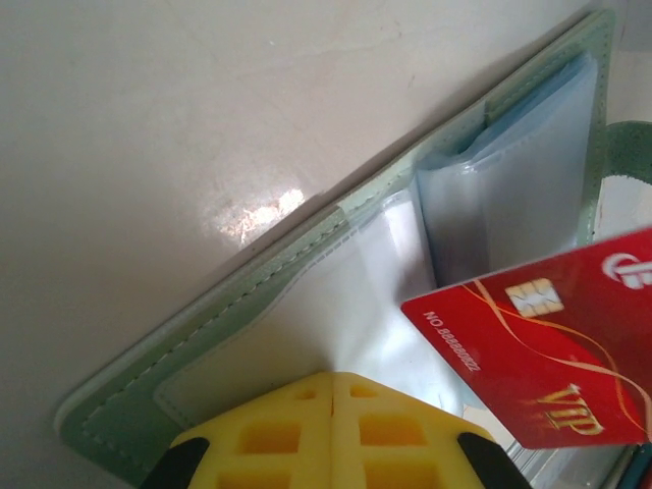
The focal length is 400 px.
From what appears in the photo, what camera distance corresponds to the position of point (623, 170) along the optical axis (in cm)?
14.0

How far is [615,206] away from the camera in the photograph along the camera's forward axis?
179 millimetres

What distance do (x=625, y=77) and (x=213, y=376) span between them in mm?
162

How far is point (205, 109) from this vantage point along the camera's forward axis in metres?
0.06

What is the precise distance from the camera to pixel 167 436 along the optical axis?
0.07 meters

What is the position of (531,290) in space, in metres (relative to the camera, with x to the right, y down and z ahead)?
(0.041, 0.009, 0.080)

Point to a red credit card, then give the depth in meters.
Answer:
[555, 351], 0.088 meters

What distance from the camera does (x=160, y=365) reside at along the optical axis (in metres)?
0.07

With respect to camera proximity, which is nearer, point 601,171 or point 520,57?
point 520,57

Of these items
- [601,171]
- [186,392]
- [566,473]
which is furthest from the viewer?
[566,473]

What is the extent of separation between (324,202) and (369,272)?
23mm

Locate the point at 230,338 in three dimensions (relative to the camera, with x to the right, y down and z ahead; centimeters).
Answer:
(-1.8, 1.8, 7.4)

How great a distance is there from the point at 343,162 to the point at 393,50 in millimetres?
22

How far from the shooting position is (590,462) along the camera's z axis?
434mm

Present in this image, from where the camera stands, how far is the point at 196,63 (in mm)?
54

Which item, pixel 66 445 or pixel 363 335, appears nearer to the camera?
pixel 66 445

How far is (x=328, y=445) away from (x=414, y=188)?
0.06 m

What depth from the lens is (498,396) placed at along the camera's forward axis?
0.342 feet
